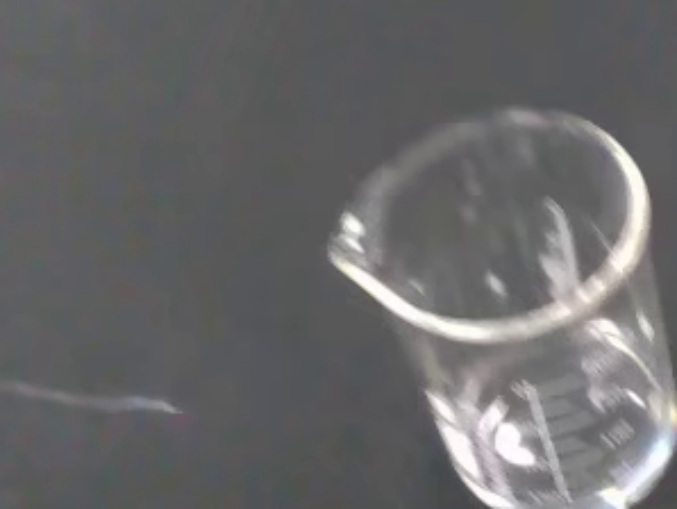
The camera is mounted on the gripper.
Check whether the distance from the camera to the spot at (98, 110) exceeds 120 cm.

Nope

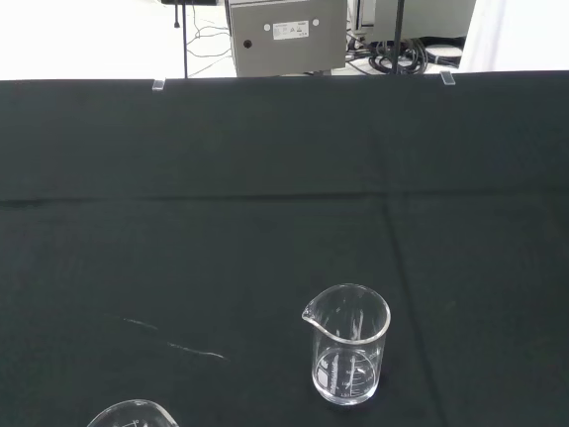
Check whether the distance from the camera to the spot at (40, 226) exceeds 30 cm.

Yep

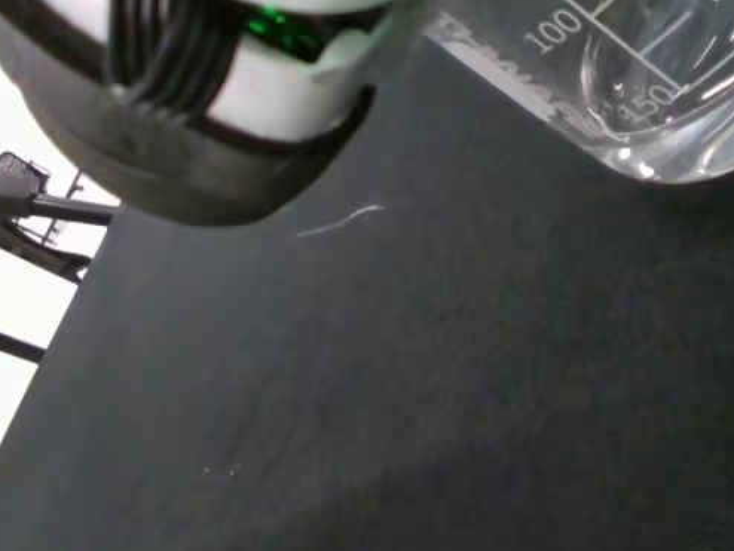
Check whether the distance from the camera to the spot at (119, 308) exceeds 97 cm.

Nope

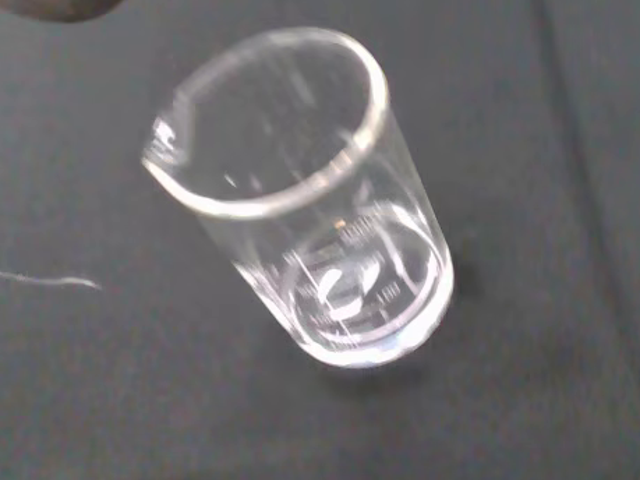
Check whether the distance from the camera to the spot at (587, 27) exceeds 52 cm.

Nope

